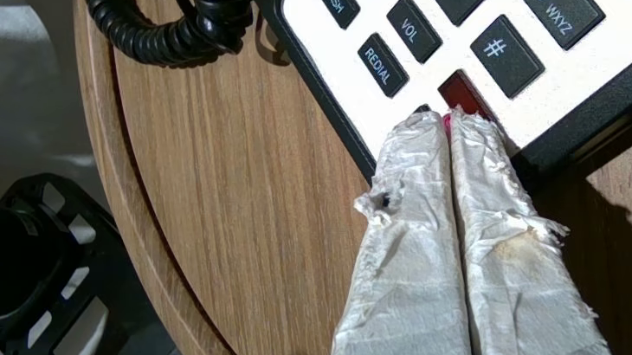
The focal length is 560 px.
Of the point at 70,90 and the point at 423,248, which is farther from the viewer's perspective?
the point at 70,90

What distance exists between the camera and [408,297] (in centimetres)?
8.1

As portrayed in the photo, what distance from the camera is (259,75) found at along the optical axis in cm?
20.9

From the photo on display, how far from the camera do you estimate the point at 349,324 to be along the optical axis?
79 millimetres

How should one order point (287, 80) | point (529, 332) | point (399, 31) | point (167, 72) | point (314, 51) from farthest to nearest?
point (167, 72)
point (287, 80)
point (314, 51)
point (399, 31)
point (529, 332)

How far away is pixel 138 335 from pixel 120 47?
28.3 cm

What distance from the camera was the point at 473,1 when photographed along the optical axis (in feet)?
0.378

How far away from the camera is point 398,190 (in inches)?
3.90

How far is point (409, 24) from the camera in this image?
5.03 inches

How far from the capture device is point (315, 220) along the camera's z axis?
0.198m

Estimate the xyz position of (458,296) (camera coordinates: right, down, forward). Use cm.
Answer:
(2.1, 1.8, 8.0)

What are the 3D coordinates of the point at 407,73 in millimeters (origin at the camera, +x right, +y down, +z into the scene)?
(22, -25, 131)

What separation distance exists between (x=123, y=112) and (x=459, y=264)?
0.723 feet

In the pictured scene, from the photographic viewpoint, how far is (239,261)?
22.5cm

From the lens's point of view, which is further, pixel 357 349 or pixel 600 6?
pixel 600 6

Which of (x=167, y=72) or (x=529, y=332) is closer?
(x=529, y=332)

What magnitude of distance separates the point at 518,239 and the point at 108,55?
232 mm

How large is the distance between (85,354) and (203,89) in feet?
1.107

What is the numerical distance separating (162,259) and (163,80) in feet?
0.253

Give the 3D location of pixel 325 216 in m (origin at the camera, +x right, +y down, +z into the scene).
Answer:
(0.004, 0.013, 0.194)

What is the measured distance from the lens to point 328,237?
0.195m

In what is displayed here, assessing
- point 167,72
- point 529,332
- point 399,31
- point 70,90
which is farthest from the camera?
point 70,90

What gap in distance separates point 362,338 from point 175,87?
0.187 metres
